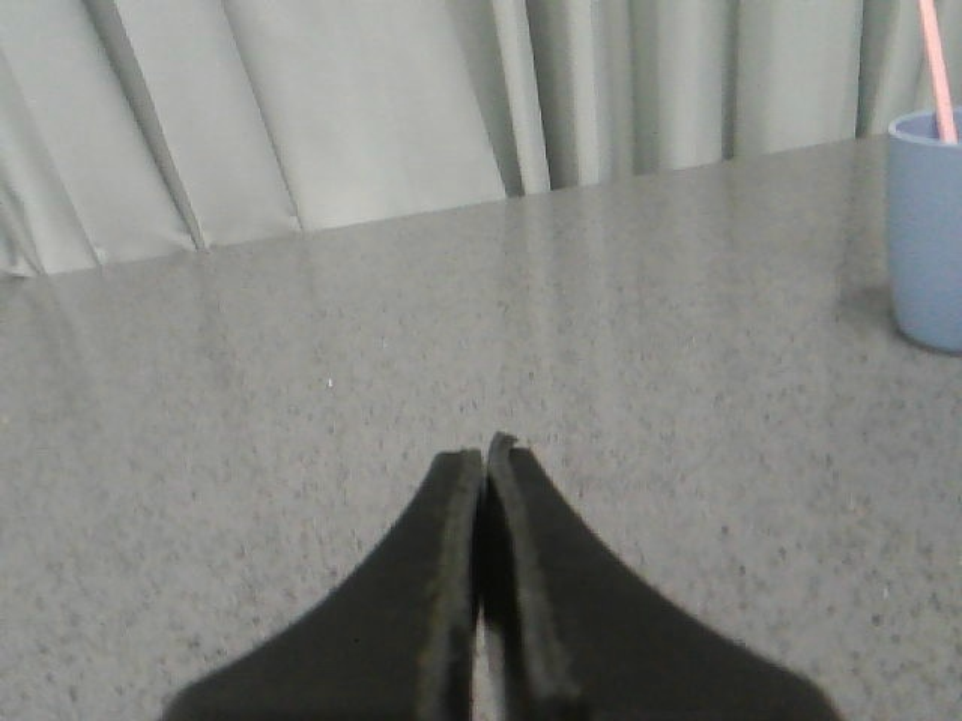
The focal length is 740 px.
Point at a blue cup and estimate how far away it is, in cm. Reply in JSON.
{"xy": [923, 164], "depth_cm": 31.5}
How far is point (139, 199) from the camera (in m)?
0.63
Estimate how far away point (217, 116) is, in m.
0.61
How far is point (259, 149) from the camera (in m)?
0.63
